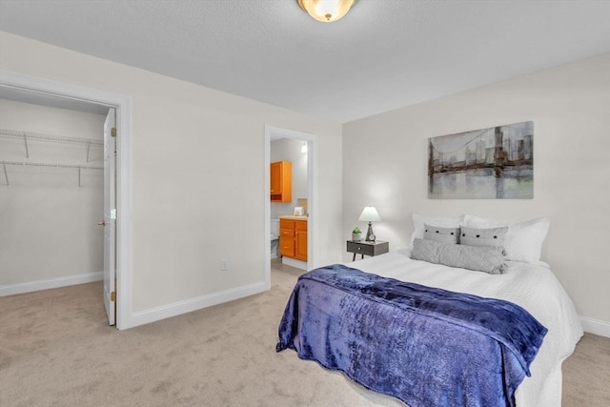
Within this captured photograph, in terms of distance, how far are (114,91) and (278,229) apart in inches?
157

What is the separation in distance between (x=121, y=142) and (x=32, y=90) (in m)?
0.69

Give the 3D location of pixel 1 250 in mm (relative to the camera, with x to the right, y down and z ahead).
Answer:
(-3832, 590, 3578)

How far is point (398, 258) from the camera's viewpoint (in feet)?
9.09

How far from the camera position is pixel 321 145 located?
14.6 ft

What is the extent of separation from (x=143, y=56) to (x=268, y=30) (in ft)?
4.02

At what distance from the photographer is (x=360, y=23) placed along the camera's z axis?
2033mm

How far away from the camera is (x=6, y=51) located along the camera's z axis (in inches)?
85.4

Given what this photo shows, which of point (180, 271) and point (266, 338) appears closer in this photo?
point (266, 338)

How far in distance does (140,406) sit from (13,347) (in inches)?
61.1

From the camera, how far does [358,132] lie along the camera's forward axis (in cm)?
446

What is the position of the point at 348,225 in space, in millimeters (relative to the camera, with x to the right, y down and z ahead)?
(715, 361, 4672)

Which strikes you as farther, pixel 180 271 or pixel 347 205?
pixel 347 205

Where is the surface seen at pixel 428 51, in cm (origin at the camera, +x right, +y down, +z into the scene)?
(105, -129, 241)

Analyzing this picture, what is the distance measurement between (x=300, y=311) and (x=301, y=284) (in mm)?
198

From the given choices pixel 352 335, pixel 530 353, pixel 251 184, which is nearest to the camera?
pixel 530 353

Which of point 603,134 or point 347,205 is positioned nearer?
point 603,134

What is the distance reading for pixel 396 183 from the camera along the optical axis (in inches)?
155

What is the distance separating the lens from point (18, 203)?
370 cm

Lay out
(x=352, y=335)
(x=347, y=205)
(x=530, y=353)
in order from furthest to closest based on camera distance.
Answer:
(x=347, y=205) > (x=352, y=335) > (x=530, y=353)

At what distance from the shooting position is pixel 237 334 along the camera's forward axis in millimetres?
2555

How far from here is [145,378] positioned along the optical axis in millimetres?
1927

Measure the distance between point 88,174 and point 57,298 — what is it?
1777 mm
